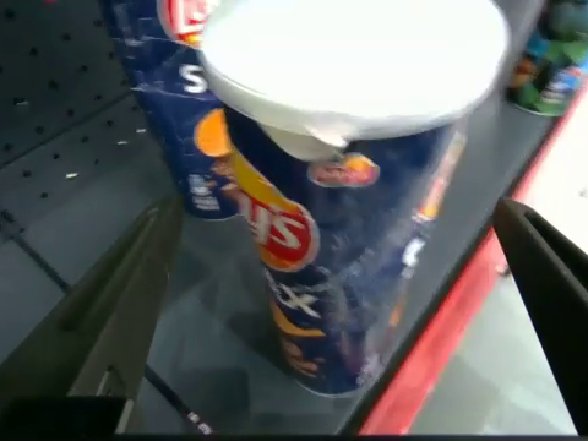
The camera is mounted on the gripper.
<question>Please verify whether the lens is less than 20 centimeters from pixel (300, 72). Yes or no?</question>
<answer>Yes.</answer>
<question>Please verify whether the lens is less than 6 centimeters from pixel (304, 22). Yes or no?</question>
<answer>No.</answer>
<question>Please verify whether the lens is less than 70 centimeters from pixel (22, 245). Yes or no?</question>
<answer>Yes.</answer>
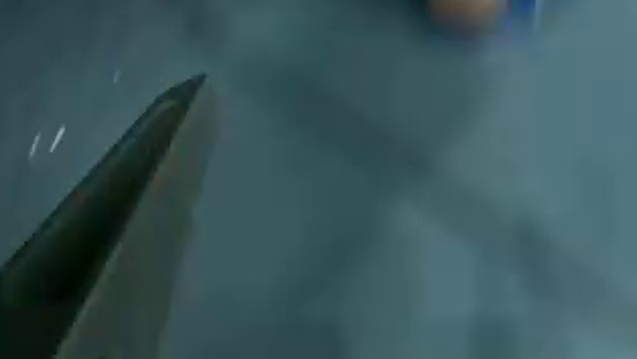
<question>Please verify whether the lens is less than 40 centimeters from pixel (550, 274). Yes or no?</question>
<answer>Yes.</answer>
<question>Please verify whether the lens is less than 20 centimeters from pixel (461, 94). Yes or no?</question>
<answer>No.</answer>
<question>Please verify whether the lens is less than 60 centimeters from pixel (615, 216). Yes or no?</question>
<answer>Yes.</answer>
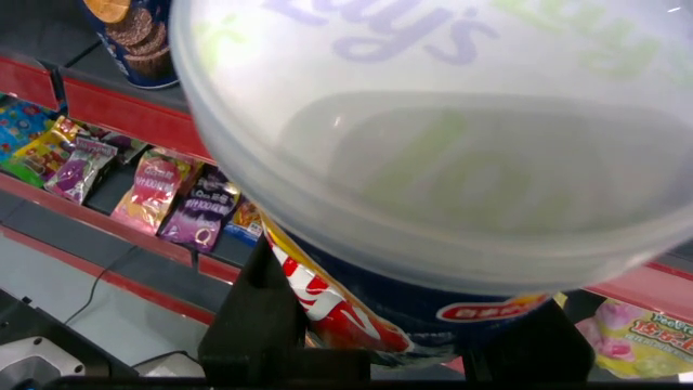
<question>Please verify whether the lens is less than 56 centimeters from pixel (39, 236). Yes or no?</question>
<answer>No.</answer>
<question>Please verify whether the lens is less than 300 centimeters from pixel (31, 239). Yes or no?</question>
<answer>Yes.</answer>
<question>Please verify whether the lens is less than 70 centimeters from pixel (179, 321). Yes or no?</question>
<answer>No.</answer>
